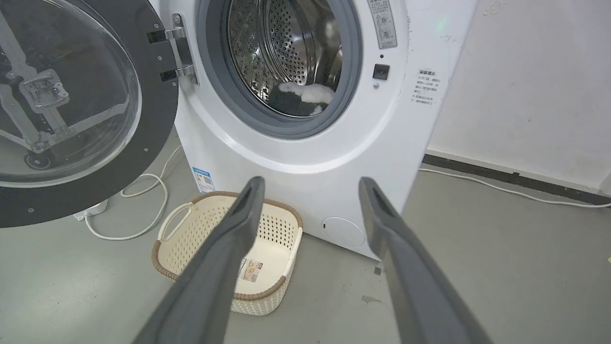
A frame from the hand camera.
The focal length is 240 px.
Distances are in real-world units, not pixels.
The spot at pixel 354,157 lies at a distance from the spot at pixel 162,209 of about 26.5 inches.
Of the pair the spot at pixel 287,137 and the spot at pixel 162,209, the one farther out is the spot at pixel 162,209.
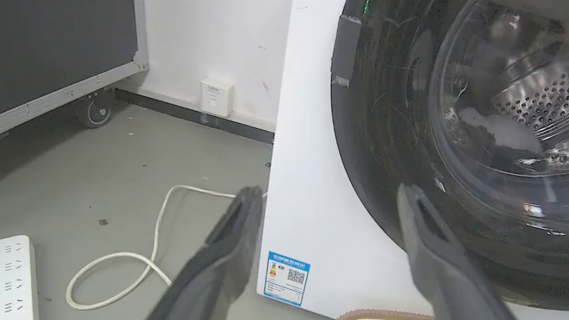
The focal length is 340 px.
The spot at pixel 246,0 lies at a distance from the spot at pixel 371,318 of about 33.3 inches.
Of the pair the spot at pixel 127,54 and the spot at pixel 555,264, the one farther out is the spot at pixel 127,54.
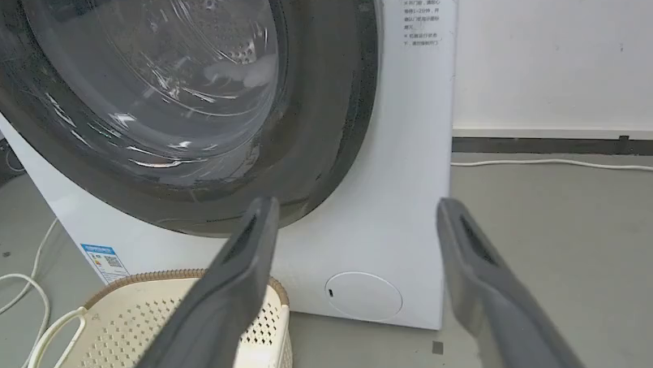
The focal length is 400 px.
The spot at pixel 200,248 lies at a distance from the spot at pixel 643,209 of about 32.9 inches.
Of the pair the spot at pixel 16,344 and the spot at pixel 385,144, the one farther out is the spot at pixel 16,344.
